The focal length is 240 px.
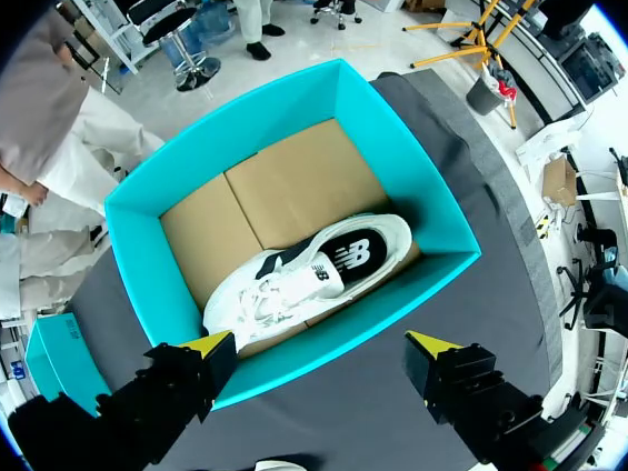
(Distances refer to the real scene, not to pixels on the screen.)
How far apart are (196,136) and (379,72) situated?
1572 millimetres

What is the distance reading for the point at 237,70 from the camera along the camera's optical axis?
130.6cm

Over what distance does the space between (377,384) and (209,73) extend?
6.376ft

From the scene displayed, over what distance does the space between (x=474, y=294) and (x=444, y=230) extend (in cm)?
18.7

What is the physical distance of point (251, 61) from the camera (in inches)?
51.76

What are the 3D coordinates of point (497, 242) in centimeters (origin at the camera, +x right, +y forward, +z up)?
(35.6, 35.2, -0.8)

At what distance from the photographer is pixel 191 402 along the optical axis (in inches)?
2.21

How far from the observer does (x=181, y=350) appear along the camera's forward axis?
70 mm

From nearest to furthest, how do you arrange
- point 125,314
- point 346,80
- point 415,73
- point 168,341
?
1. point 168,341
2. point 346,80
3. point 125,314
4. point 415,73

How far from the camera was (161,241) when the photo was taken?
32.6cm

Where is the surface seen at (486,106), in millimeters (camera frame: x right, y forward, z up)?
(1205, 1131, 952)

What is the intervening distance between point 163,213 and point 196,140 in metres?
0.171

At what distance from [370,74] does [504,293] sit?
1.538 metres

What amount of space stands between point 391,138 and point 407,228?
0.388ft

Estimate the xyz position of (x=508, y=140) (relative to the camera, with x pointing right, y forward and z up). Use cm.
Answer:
(149.7, 123.3, 77.8)

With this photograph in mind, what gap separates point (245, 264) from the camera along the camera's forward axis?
0.305m

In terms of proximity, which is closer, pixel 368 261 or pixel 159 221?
pixel 368 261

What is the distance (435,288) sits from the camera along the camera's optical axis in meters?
0.206

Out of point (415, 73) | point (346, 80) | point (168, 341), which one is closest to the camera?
point (168, 341)

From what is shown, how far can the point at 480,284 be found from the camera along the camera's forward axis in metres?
0.342

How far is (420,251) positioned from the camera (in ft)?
1.124

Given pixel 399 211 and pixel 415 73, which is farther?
pixel 415 73

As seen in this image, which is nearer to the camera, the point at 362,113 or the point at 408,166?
the point at 408,166
